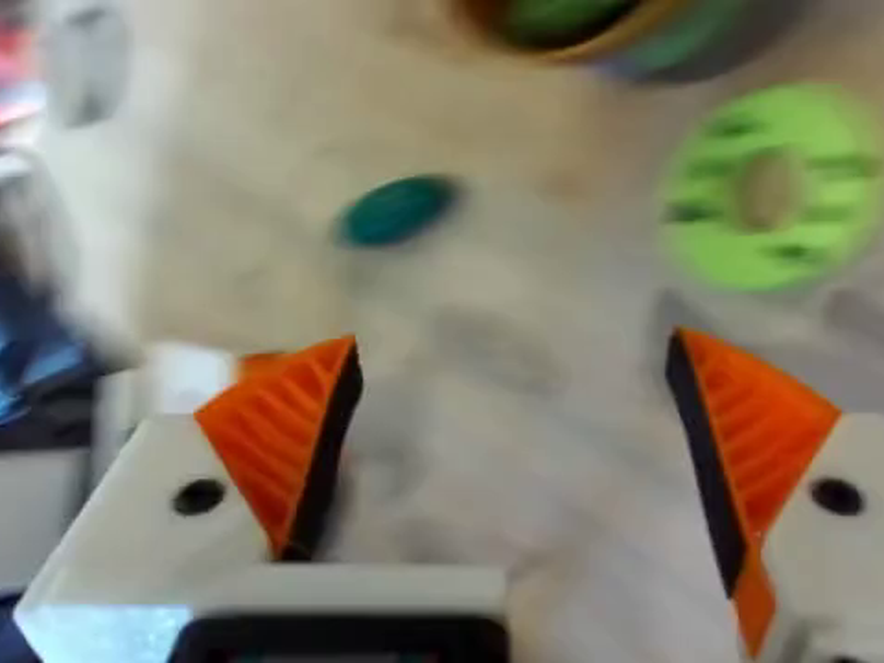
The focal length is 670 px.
**Determine the physical width of the vegetable at <396, 209>.**
~1.5 inches

**Estimate depth: the disc at <774, 175>.**
~11.9 inches

**Next, the distance between the disc at <774, 175> and the vegetable at <396, 209>.**
~8.6 inches

**What depth would a depth sensor at the camera report for the vegetable at <396, 209>?**
~16.4 inches

